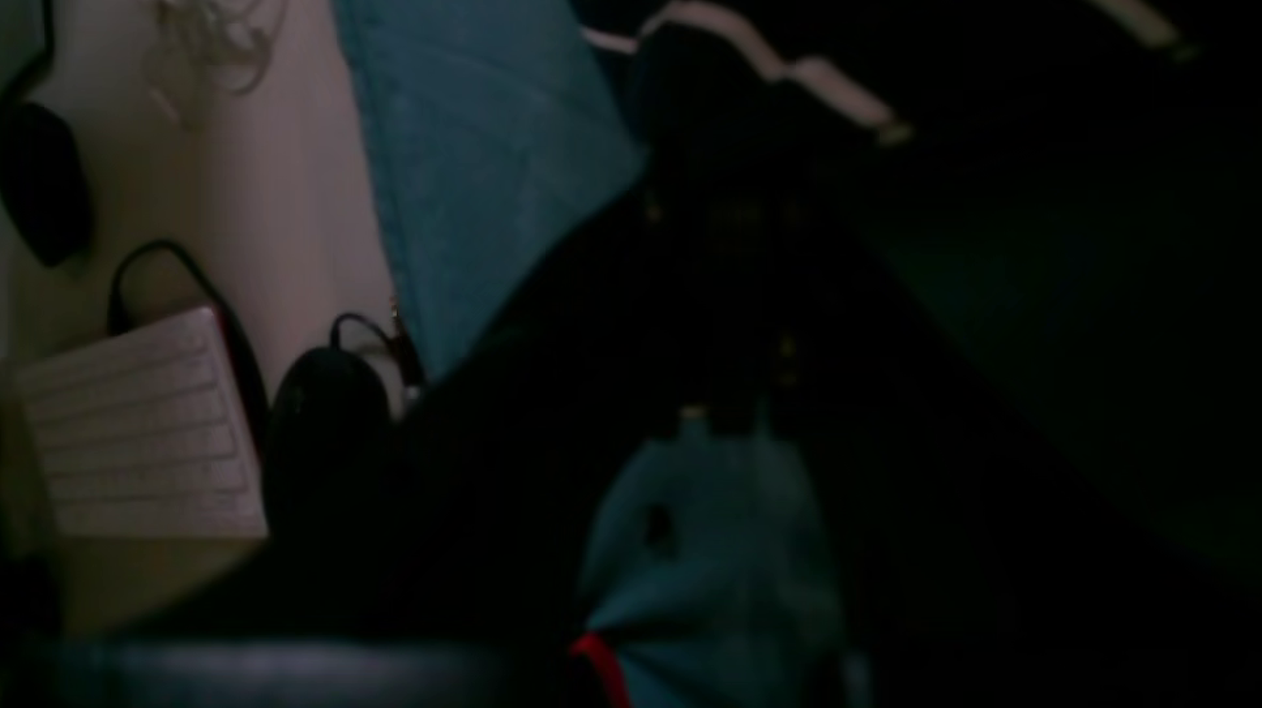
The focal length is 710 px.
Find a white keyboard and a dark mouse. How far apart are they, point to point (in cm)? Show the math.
White keyboard: at (129, 400), depth ≈ 42.3 cm
Dark mouse: at (37, 155), depth ≈ 46.7 cm
Offset across the image ≈ 18.5 cm
Depth offset = 46.7 - 42.3 = 4.4 cm
Straight-line distance = √(offset across the image² + depth offset²) = √(18.5² + 4.4²) = 19.0 cm
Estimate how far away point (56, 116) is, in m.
0.480
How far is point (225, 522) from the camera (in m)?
0.387
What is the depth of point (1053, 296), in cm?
16.9
